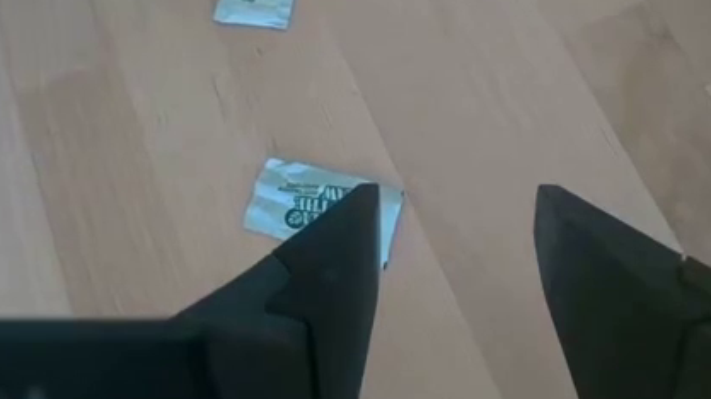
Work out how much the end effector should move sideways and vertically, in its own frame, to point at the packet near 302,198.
5.2 cm left, 5.2 cm down
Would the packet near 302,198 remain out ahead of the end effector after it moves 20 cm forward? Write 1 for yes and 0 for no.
0
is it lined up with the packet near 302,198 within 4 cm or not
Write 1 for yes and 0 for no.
0
